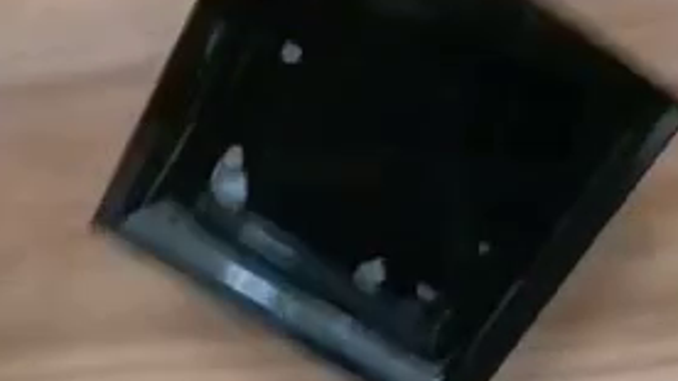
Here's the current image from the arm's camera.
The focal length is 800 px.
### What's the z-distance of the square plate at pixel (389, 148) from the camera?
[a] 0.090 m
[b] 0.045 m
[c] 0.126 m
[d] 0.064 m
c

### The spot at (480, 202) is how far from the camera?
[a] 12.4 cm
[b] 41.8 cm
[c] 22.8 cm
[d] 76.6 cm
a

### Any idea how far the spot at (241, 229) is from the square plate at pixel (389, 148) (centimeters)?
2.8 cm.

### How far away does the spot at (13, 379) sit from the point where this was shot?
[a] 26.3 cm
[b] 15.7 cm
b

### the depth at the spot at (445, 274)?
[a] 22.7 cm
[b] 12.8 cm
b

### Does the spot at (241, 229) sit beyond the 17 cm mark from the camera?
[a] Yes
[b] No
b

